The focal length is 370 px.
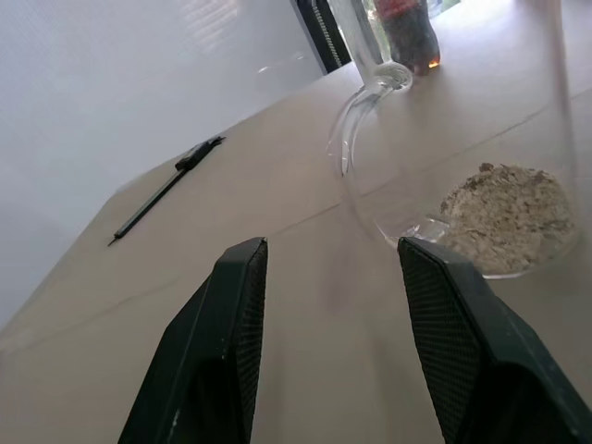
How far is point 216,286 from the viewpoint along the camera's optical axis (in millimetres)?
71

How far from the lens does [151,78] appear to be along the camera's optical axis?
78.7 cm

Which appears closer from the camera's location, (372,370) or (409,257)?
(409,257)

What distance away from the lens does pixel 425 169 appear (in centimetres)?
22.3

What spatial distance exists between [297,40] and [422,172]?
720 mm

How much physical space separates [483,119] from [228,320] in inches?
9.31

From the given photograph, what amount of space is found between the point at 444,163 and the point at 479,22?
0.28 meters

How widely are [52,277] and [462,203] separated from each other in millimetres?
447

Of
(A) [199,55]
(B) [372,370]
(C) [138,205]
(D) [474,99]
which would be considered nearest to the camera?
(B) [372,370]

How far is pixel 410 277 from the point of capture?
0.10 meters

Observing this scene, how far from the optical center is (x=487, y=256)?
0.14 m

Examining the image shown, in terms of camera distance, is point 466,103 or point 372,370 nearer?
point 372,370

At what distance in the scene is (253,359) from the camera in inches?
2.83

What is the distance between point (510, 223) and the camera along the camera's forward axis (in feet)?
0.47

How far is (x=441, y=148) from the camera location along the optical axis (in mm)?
235

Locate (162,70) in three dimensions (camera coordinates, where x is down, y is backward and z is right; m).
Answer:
(-0.331, -0.791, -0.294)

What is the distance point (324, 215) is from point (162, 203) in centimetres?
27.3

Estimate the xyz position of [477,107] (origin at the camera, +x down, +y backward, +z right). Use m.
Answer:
(-0.081, -0.255, 0.126)

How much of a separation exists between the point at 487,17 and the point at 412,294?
43.0cm

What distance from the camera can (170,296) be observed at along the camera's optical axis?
25.4 centimetres

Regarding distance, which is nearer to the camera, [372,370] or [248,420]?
[248,420]

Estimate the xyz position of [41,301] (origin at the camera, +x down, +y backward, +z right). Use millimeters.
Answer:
(82, -377, -267)

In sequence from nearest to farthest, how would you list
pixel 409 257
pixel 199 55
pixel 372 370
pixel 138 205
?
pixel 409 257 < pixel 372 370 < pixel 138 205 < pixel 199 55
